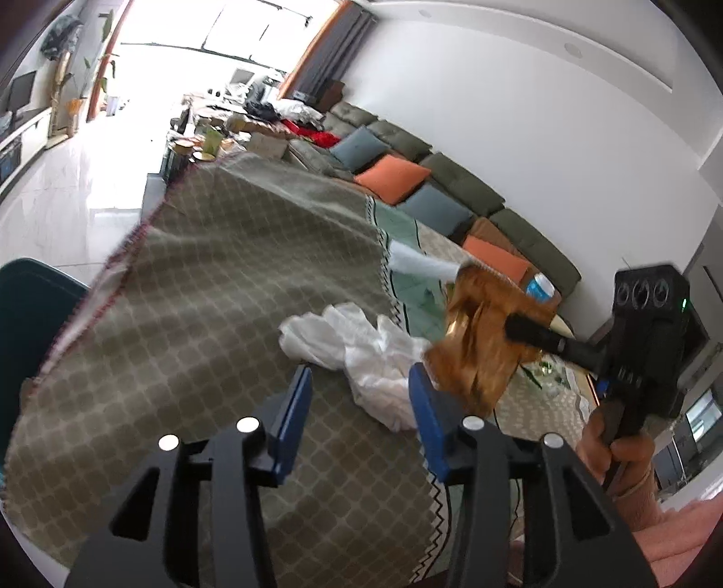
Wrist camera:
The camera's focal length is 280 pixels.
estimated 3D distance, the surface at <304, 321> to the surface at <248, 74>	407.1 centimeters
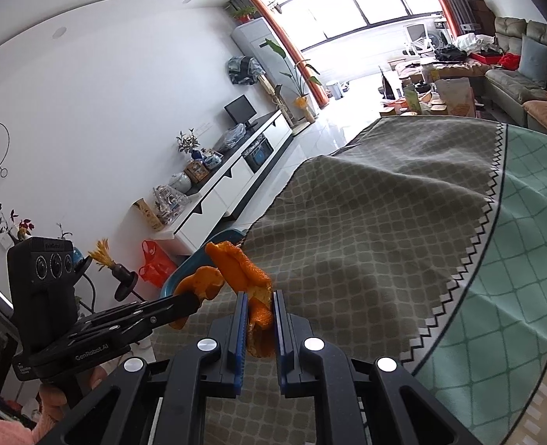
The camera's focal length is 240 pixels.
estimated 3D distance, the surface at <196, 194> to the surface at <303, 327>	169.0 centimeters
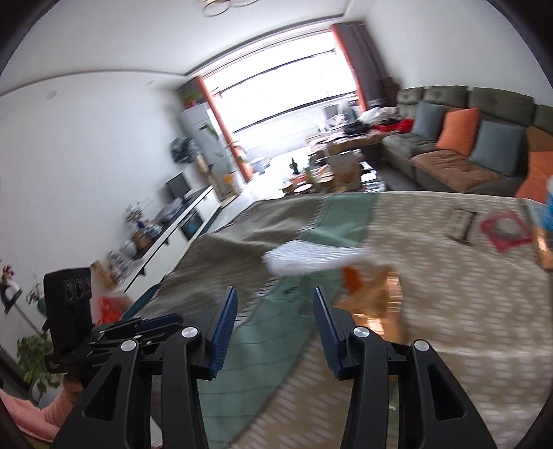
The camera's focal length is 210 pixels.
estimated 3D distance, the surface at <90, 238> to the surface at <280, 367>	194.9 centimeters
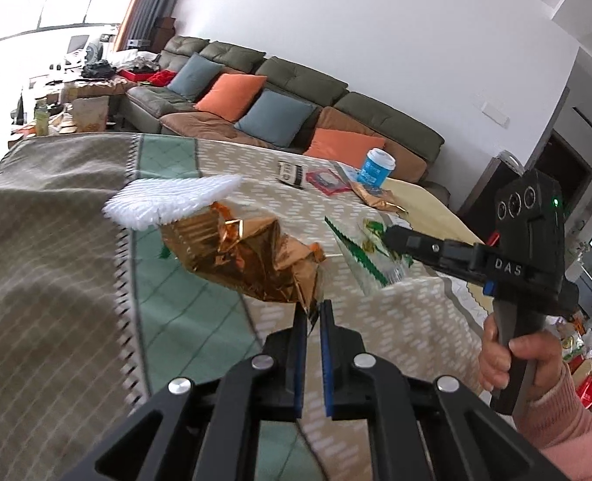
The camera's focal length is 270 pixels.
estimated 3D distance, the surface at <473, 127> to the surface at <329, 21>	123.9 centimeters
